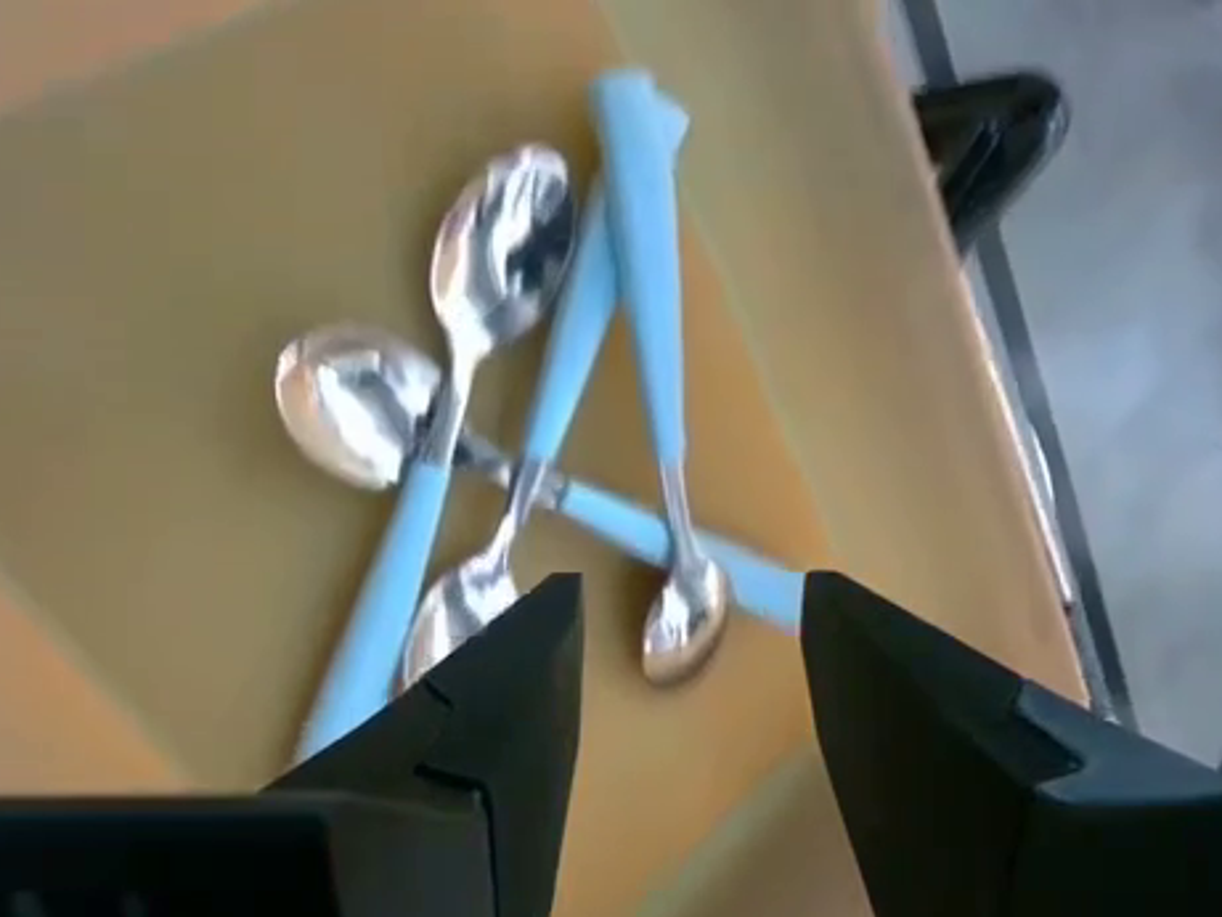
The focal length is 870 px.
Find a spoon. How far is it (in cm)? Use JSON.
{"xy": [504, 237], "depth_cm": 17.9}
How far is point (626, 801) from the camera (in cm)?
23.4
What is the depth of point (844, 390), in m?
0.227
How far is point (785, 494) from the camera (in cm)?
24.7
